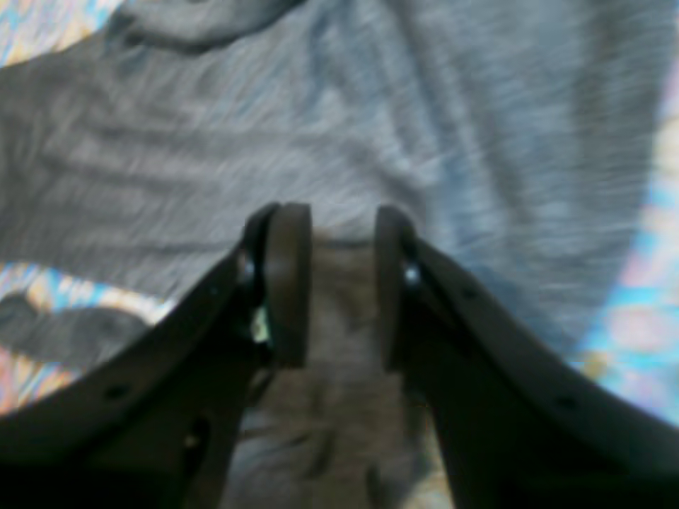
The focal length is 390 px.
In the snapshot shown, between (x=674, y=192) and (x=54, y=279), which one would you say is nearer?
(x=674, y=192)

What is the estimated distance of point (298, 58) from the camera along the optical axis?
0.810ft

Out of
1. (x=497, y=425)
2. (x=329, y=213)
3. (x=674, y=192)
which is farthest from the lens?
(x=329, y=213)

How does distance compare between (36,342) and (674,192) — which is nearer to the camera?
(674,192)

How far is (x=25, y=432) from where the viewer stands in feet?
0.158

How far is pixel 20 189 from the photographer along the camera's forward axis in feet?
1.281

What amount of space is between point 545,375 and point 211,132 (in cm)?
26.8

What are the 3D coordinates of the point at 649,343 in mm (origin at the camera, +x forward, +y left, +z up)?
(159, -128, -37)

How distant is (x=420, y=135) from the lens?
0.205 meters

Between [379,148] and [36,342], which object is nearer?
[379,148]

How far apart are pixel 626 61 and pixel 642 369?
0.134 metres

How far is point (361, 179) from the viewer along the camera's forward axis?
218 mm

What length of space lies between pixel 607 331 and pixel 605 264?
0.029 m

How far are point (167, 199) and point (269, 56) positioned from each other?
0.126 m

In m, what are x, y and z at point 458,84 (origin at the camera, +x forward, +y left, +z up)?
(0.199, -0.061, 0.088)

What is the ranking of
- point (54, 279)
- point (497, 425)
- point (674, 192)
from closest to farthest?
point (497, 425)
point (674, 192)
point (54, 279)

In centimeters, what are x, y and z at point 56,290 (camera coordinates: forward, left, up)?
(34.4, 25.4, -3.3)

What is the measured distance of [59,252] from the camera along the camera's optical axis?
34.6cm

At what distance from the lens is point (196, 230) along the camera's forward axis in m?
0.271

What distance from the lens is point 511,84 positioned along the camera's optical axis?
190 mm

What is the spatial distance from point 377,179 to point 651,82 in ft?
0.419

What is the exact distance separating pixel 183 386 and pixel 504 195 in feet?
0.554

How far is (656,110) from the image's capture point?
0.166m
